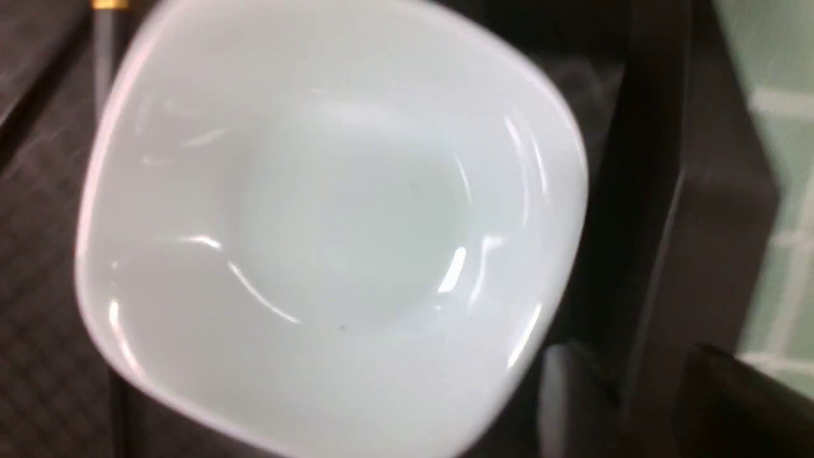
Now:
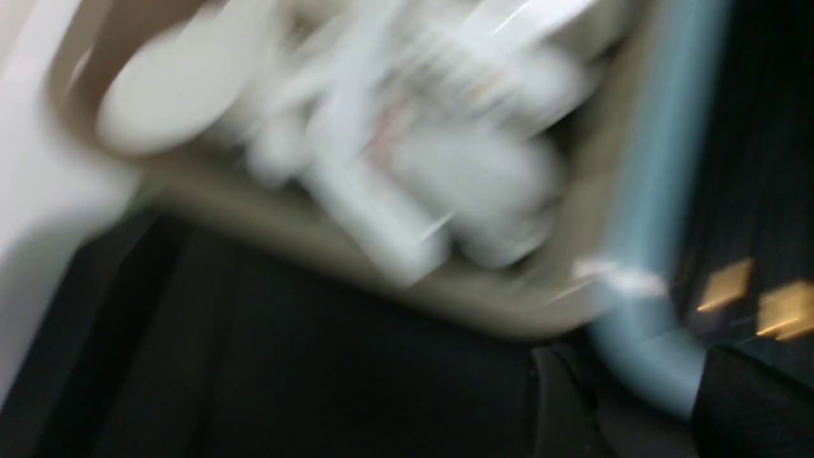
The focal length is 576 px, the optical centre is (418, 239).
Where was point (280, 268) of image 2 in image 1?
out of view
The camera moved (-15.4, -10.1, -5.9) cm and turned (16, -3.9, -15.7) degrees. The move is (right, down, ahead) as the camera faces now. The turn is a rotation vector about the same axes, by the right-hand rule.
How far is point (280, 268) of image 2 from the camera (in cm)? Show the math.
Match in image 1: out of view, so can't triangulate
Depth ~ 28.6 cm
